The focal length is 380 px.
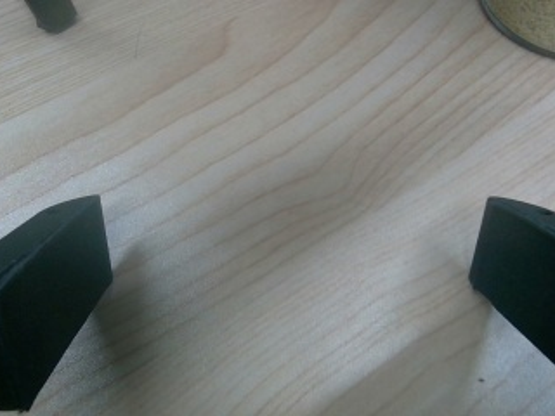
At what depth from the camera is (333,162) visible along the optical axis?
0.146 meters

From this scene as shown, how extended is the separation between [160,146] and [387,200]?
8.9 centimetres

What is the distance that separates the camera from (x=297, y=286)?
130 mm

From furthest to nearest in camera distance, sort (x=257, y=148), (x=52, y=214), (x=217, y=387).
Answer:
(x=257, y=148) → (x=217, y=387) → (x=52, y=214)

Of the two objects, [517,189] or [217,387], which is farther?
[517,189]

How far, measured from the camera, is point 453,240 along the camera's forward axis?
0.454 ft

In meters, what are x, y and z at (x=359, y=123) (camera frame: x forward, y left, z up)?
(0.152, -0.033, 0.034)

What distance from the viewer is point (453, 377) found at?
12.3cm

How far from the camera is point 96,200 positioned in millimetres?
88

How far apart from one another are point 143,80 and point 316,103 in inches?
2.85

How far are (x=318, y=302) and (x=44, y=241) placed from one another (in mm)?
87

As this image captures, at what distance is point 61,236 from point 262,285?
0.071 metres

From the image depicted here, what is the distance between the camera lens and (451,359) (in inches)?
4.90

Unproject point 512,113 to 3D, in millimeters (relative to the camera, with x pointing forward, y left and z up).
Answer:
(158, -96, 39)

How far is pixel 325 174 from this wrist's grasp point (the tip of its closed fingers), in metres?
0.038

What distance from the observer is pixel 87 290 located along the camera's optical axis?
8.3cm

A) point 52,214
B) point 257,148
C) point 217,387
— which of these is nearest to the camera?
point 52,214

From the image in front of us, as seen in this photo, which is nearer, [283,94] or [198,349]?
[198,349]

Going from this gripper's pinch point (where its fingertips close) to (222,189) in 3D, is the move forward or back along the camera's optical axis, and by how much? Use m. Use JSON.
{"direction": "forward", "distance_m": 0.028}

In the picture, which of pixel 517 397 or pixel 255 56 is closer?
pixel 517 397

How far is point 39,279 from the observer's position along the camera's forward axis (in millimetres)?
66

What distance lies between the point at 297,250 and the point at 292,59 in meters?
0.083

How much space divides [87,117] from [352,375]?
0.137 metres

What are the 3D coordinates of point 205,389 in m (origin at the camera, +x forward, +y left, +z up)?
(0.117, 0.023, -0.057)

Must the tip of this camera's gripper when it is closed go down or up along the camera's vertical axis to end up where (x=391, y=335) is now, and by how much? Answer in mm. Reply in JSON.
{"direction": "down", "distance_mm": 40}

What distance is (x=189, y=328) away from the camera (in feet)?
0.403

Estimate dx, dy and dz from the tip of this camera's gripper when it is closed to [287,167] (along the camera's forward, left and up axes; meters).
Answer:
(0.032, 0.001, 0.018)
